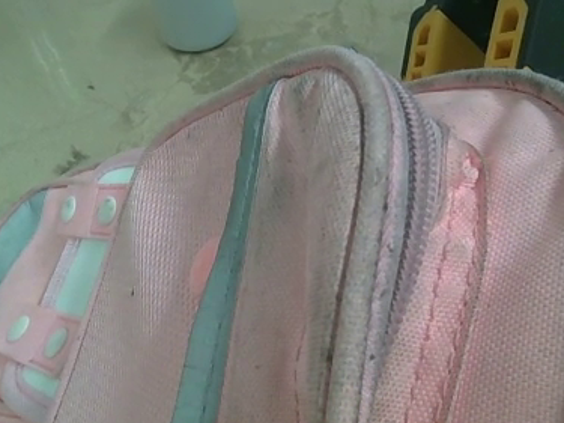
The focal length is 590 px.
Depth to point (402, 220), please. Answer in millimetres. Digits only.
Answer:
94
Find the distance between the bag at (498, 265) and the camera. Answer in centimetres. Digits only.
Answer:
10.8
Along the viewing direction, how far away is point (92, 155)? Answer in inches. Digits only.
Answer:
19.3
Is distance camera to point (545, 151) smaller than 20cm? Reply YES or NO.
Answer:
YES.
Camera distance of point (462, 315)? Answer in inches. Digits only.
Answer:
4.1
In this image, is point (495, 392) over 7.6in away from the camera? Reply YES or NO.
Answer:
NO.
